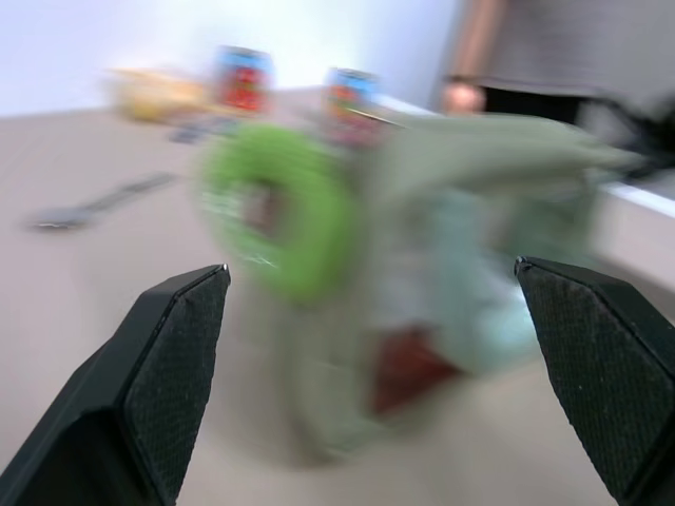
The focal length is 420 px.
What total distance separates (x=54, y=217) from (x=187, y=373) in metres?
0.334

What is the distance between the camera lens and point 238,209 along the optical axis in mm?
170

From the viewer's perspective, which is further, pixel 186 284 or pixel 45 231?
pixel 45 231

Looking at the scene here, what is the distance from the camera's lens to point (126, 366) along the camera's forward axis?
61mm

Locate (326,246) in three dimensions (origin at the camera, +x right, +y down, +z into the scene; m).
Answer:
(-0.004, -0.003, 0.152)

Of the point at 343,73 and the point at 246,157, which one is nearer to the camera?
the point at 246,157

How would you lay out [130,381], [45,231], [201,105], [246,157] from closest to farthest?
1. [130,381]
2. [246,157]
3. [45,231]
4. [201,105]

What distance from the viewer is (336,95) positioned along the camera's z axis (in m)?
0.622

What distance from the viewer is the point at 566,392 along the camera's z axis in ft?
0.268

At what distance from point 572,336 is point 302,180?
0.341 ft

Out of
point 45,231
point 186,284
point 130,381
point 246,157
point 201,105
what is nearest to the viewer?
point 130,381

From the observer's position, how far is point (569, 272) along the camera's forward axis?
8.5 centimetres

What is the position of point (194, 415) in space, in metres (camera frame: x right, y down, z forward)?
(-0.027, 0.031, 0.078)

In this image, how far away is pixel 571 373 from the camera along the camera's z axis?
80mm

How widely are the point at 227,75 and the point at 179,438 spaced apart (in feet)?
2.069

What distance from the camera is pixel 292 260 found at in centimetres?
15.8

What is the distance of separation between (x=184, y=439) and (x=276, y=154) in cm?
11.3

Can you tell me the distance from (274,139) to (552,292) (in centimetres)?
11.5

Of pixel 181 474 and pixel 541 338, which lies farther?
pixel 541 338

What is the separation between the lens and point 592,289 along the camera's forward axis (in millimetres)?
76

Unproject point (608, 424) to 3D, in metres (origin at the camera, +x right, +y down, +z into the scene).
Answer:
(0.046, 0.029, 0.070)

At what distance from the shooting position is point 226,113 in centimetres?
62.2
